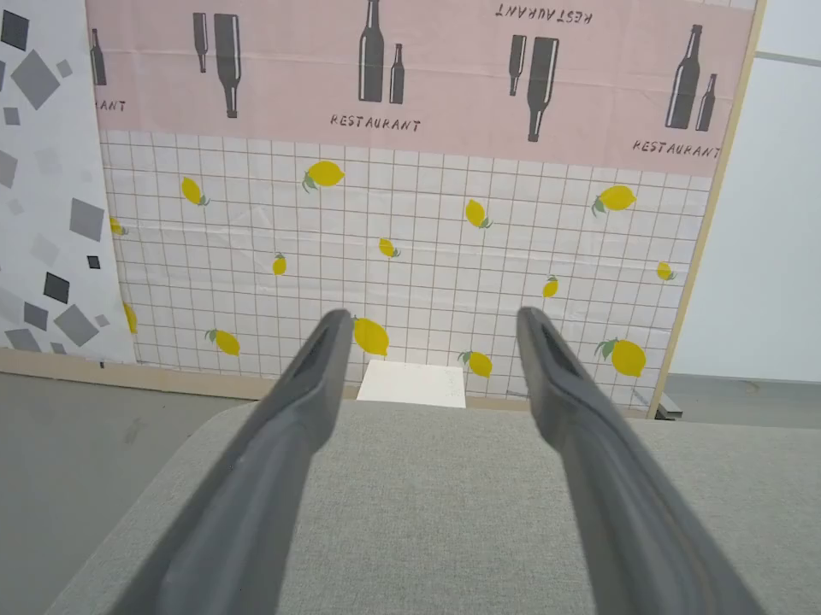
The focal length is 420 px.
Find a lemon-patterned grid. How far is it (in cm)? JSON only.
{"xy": [442, 293], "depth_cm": 94.1}
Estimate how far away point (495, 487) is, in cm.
35.5
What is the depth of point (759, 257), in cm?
104.1
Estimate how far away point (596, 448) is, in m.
0.087
